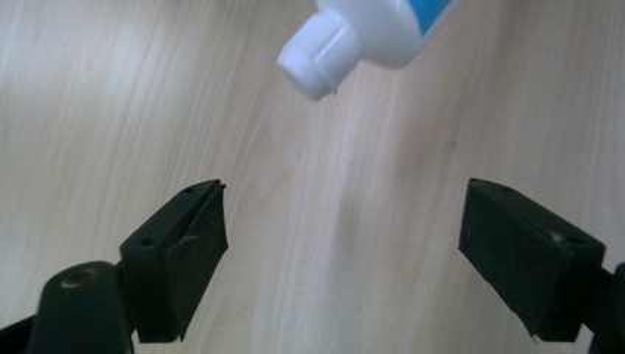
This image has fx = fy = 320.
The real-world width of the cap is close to 20 mm.
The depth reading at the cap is 78 mm.
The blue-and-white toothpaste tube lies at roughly 76 mm from the camera.
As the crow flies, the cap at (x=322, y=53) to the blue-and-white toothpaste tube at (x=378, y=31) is 14 mm.
